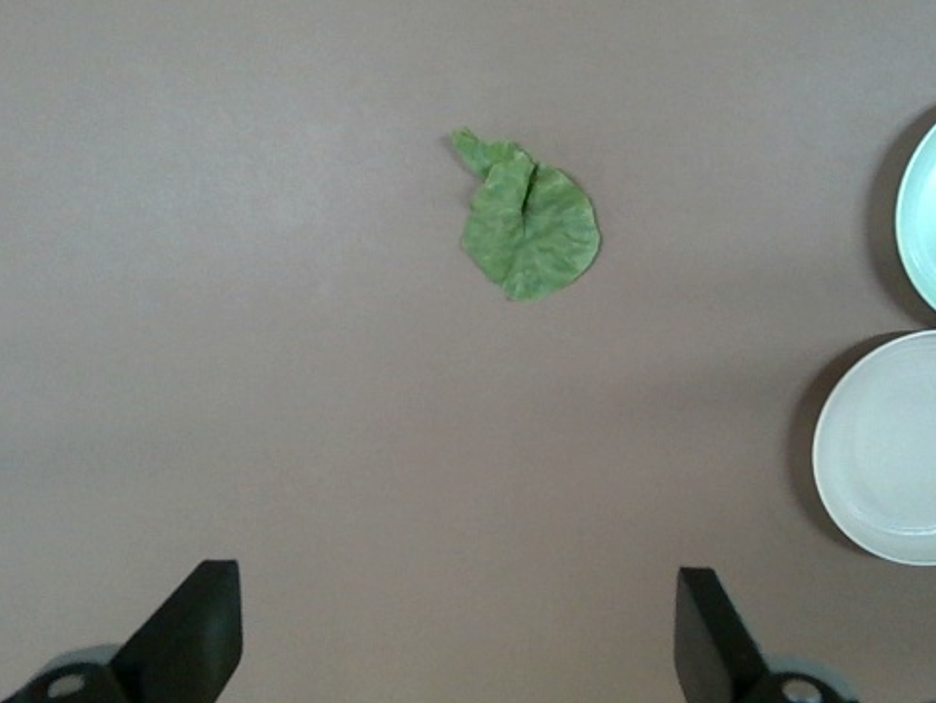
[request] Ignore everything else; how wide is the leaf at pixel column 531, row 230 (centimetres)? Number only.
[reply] 10.5
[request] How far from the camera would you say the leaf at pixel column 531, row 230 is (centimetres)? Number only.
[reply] 59.1
